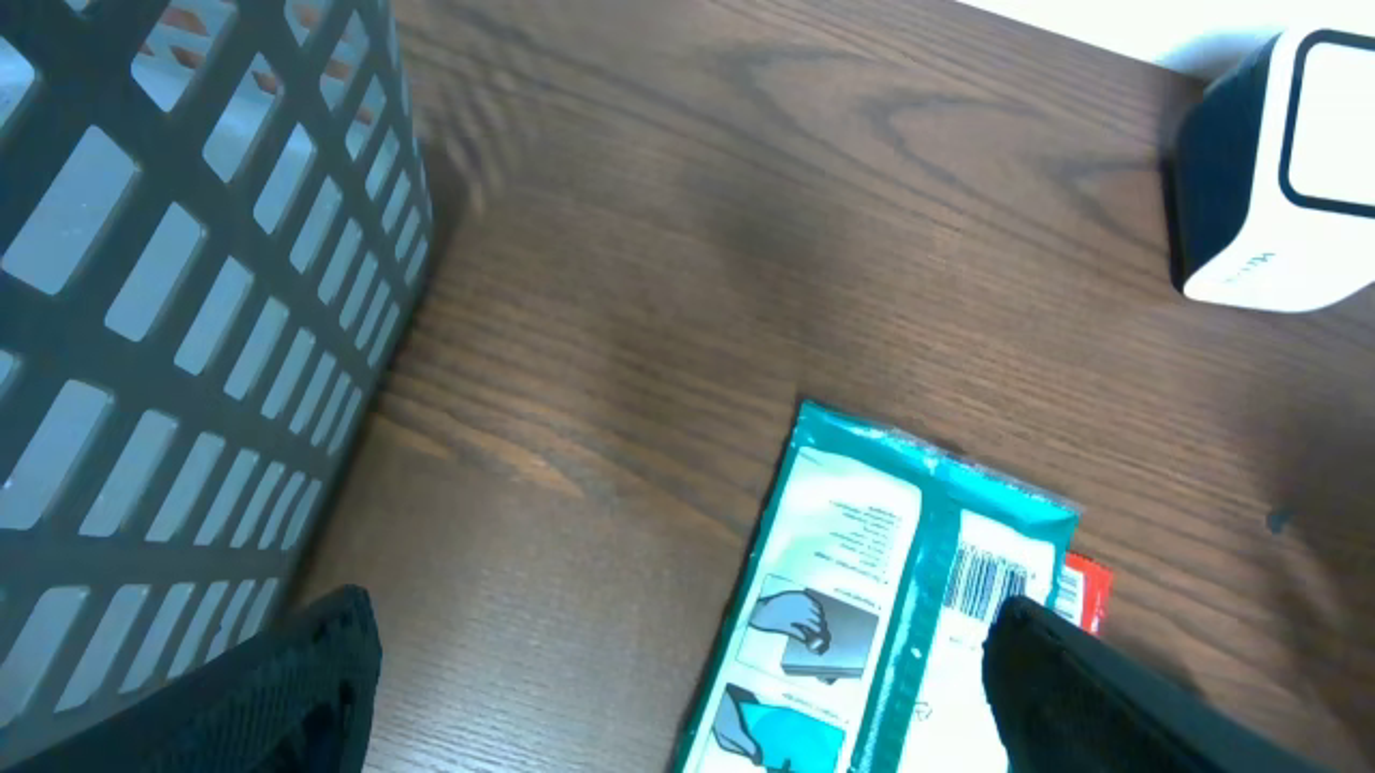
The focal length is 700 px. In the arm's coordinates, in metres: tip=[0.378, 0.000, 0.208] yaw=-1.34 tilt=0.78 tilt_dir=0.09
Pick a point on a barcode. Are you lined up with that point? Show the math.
Barcode: at (985, 576)
Spot straight below the gripper: (617, 621)
Gap right in the image: about 0.160 m
Gap up in the image: about 0.020 m
Image right, in the arm's axes = (cos(yaw), sin(yaw)) = (cos(-1.34), sin(-1.34)) = (0.229, -0.973)
Image up, in the arm's axes = (-sin(yaw), cos(yaw)) = (0.973, 0.229)
Move = gap right * image right + gap up * image up = 0.160 * (0.229, -0.973) + 0.020 * (0.973, 0.229) = (0.056, -0.151) m
Target = tip + move = (0.378, 0.000) + (0.056, -0.151) = (0.434, -0.151) m
Length of the move = sqrt(0.056^2 + (-0.151)^2) = 0.161 m
Lined up (within 0.02 m)? 0.161 >= 0.02, so no
